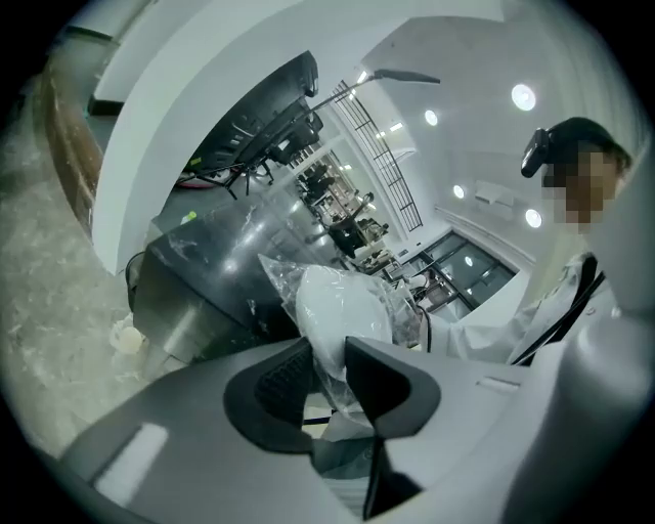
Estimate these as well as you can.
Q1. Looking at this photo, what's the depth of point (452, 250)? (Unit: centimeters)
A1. ~513.0 centimeters

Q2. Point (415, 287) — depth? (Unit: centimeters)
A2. ~262.5 centimeters

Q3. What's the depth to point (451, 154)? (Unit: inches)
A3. ~150.8 inches

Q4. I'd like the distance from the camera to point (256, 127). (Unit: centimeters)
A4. ~75.4 centimeters

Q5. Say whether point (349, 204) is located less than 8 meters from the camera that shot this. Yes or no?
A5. Yes

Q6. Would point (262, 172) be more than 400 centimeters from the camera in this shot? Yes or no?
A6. No

